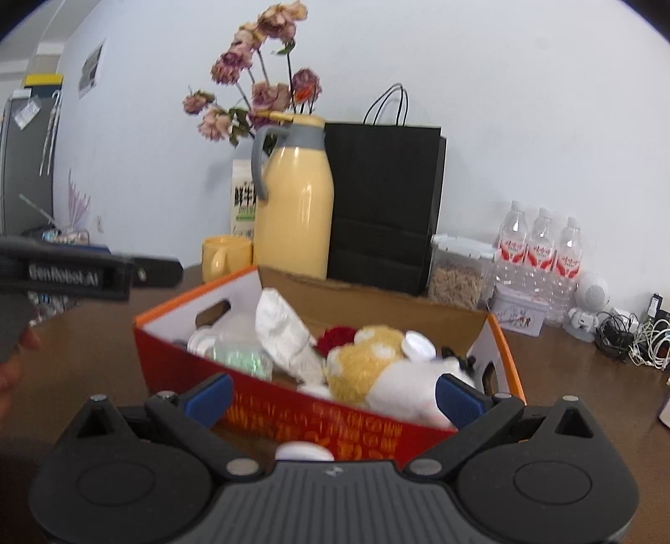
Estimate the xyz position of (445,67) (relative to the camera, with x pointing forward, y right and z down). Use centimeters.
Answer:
(50.1, 23.8, -50.9)

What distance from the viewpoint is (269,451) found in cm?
22.0

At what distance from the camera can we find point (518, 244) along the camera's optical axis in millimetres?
522

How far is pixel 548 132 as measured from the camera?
45.6 cm

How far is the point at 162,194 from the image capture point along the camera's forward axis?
981mm

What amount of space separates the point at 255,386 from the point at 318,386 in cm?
8.3

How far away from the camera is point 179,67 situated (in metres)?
0.788

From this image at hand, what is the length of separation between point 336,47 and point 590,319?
852 millimetres

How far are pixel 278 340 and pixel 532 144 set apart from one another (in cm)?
61.3

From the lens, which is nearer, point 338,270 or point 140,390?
point 140,390

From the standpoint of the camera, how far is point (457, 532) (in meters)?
0.037

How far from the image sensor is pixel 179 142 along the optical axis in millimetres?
880

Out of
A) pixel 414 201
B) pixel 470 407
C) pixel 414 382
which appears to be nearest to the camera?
pixel 470 407

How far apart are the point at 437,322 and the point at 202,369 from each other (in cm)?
28.2

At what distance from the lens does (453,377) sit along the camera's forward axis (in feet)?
0.406

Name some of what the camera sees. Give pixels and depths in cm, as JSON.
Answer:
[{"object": "orange cardboard box", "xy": [327, 419], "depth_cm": 19.2}, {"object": "crumpled white paper wrap", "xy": [285, 331], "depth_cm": 30.0}, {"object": "fluffy yellow-and-white plush toy", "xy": [377, 368], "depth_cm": 22.8}]

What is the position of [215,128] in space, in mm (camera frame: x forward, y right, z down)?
(531, -245, -356)

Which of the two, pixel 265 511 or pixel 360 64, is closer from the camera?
pixel 265 511
